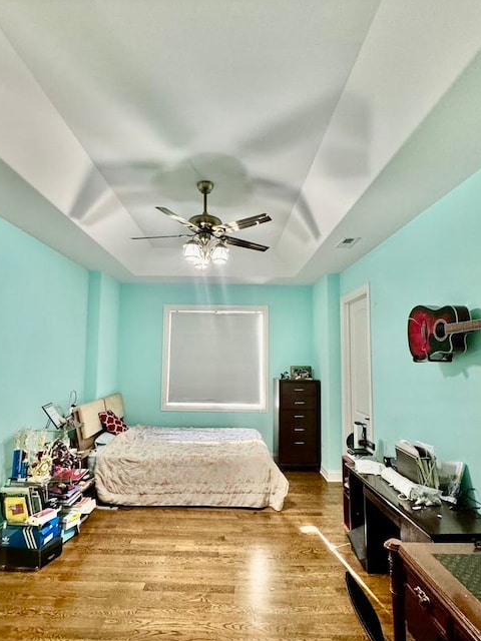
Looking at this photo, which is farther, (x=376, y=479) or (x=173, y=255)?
(x=173, y=255)

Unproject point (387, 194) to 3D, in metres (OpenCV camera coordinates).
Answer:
(1.00, -0.86, 2.47)

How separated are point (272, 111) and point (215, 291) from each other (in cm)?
340

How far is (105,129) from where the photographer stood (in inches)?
90.7

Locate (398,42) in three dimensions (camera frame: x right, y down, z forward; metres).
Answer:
(0.68, -1.21, 1.59)

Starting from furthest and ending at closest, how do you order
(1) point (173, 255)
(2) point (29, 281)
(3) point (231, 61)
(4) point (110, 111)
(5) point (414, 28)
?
(1) point (173, 255), (2) point (29, 281), (4) point (110, 111), (3) point (231, 61), (5) point (414, 28)

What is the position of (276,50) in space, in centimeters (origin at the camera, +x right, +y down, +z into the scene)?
(17, -131, 174)

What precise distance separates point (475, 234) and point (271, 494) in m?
2.89

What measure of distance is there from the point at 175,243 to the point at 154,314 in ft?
4.33

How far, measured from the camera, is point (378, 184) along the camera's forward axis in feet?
7.65

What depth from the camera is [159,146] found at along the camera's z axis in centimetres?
251

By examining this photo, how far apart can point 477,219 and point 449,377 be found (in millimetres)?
989

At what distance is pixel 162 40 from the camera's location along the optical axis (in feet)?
5.48

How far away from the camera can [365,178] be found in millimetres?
2329

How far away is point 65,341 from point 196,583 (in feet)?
9.21

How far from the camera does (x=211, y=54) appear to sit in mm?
1755

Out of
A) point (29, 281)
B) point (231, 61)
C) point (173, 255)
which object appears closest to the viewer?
point (231, 61)

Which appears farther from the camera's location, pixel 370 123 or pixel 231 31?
pixel 370 123

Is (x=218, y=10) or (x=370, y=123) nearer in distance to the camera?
(x=218, y=10)

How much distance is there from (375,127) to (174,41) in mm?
1138

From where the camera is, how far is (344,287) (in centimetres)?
452

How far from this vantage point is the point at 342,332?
14.8 ft

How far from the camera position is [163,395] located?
525cm
